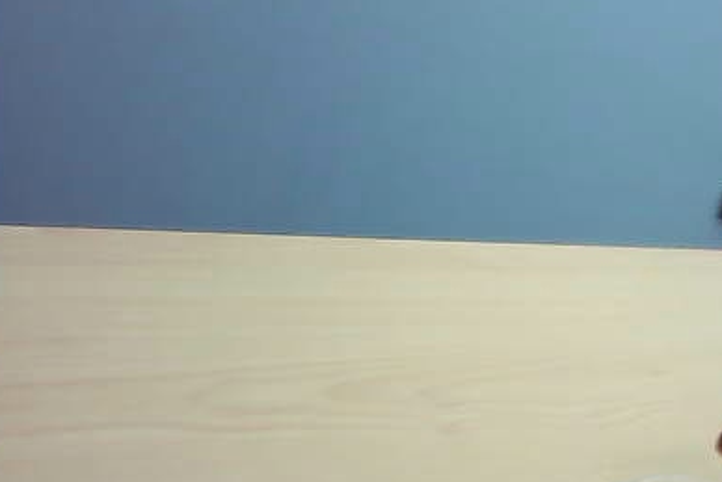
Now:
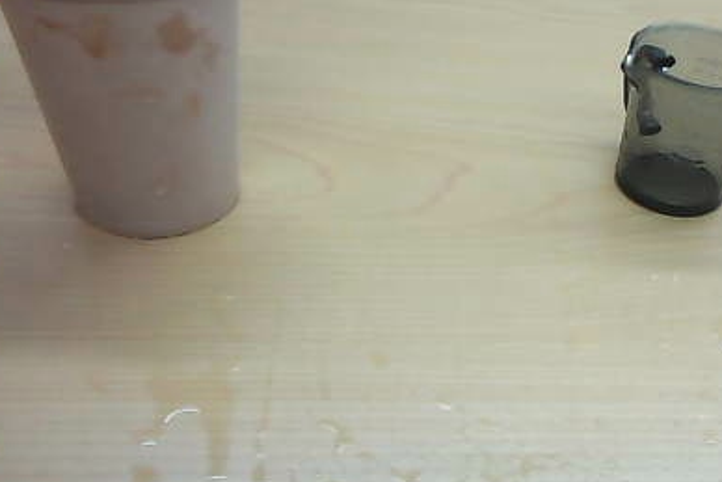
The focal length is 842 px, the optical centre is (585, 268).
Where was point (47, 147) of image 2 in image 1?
out of view
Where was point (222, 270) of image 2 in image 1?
out of view
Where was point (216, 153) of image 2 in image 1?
out of view
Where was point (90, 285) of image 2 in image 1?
out of view
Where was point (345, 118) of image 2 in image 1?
out of view
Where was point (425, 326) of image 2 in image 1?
out of view
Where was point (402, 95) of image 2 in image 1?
out of view
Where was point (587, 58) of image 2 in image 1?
out of view
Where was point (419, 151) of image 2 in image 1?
out of view
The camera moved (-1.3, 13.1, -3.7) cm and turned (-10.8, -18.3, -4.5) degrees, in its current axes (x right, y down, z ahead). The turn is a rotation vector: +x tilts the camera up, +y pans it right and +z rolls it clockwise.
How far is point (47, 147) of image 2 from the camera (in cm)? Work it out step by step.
Match in image 1: out of view, so can't triangulate
Depth ≈ 32.1 cm
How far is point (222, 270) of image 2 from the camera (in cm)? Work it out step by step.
Match in image 1: out of view, so can't triangulate
Depth ≈ 28.5 cm
